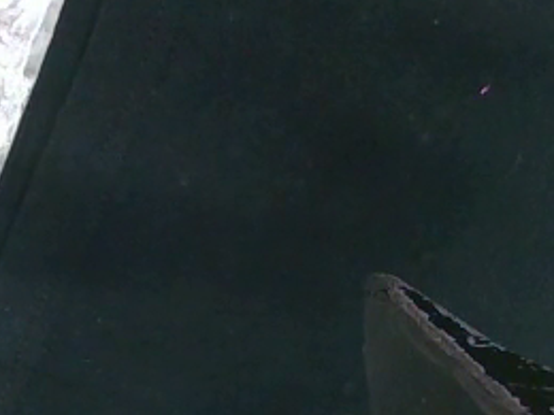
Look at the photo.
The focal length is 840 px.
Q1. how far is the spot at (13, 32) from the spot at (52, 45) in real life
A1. About 0.4 inches apart.

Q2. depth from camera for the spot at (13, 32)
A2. 7.4 inches, roughly.

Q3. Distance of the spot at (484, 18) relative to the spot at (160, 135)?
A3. I get 3.2 inches.

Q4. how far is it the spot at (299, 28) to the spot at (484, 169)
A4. It's about 2.4 inches.

